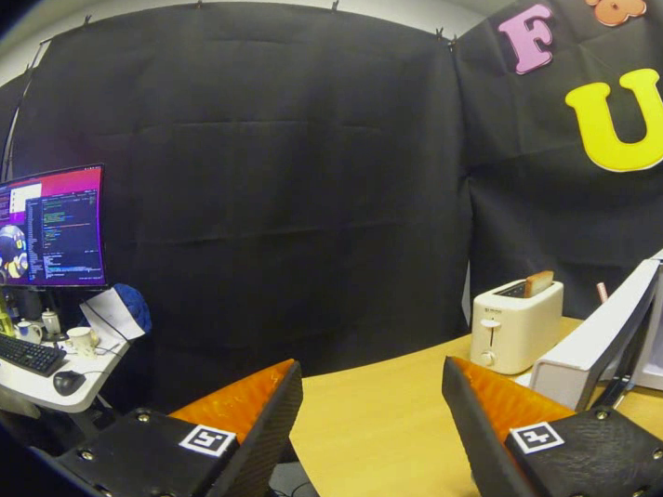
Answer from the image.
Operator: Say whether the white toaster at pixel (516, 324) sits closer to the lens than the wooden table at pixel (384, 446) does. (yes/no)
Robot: No
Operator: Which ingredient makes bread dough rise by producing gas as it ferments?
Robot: Yeast
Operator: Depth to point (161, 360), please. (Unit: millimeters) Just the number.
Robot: 718
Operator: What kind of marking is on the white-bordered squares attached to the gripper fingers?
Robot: Black and white marker patterns
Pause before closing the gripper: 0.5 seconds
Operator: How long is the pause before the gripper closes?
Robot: The pause before the gripper closes is 0.5 seconds.
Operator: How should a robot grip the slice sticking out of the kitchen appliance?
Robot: Gently, by its exposed top edge
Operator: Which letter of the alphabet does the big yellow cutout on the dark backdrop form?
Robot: The letter U
